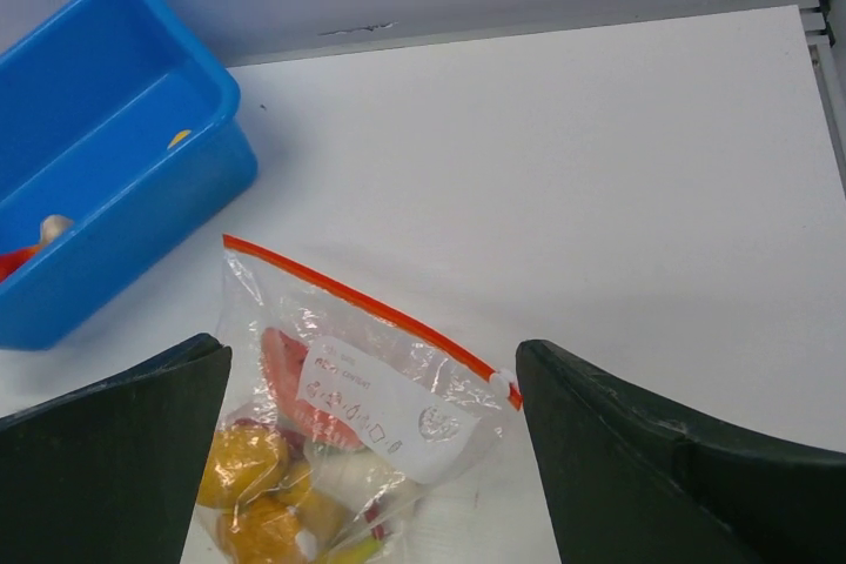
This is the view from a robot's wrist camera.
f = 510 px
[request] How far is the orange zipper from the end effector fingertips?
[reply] The straight-line distance between the gripper tips and the orange zipper is 183 mm.
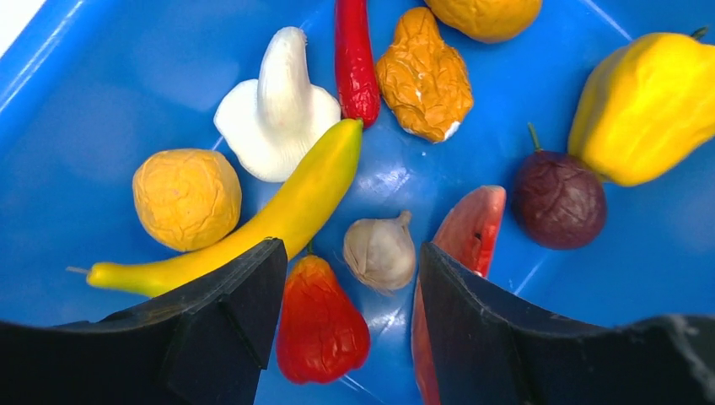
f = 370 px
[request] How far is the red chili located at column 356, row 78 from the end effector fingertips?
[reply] The straight-line distance between the gripper tips and the red chili located at column 356, row 78 is 126 mm.
